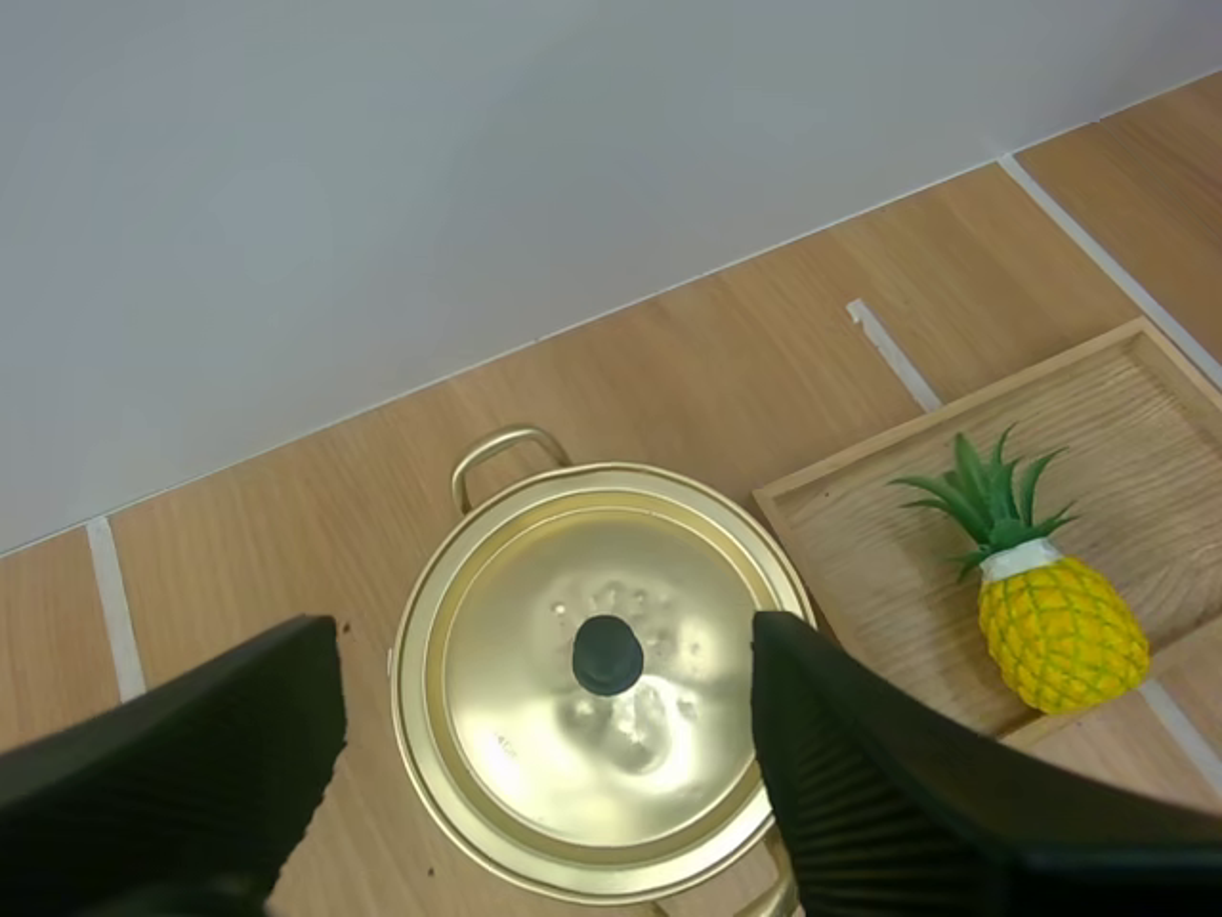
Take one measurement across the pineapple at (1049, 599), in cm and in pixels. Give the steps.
True size ≈ 12.6 cm
Opposite edges: (958, 434), (1105, 700)
Apparent size = √((1105 - 958)² + (700 - 434)²) = 304 px
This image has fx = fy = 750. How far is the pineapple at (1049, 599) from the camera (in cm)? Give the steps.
Distance from the camera = focal length · true size / apparent size = 750 · 12.6 / 304 = 31.1 cm
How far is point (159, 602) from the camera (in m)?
0.383
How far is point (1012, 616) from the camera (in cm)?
32.3
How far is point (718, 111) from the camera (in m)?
0.347
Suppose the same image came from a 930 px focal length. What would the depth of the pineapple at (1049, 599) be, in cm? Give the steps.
Distance from the camera = focal length · true size / apparent size = 930 · 12.6 / 304 = 38.5 cm
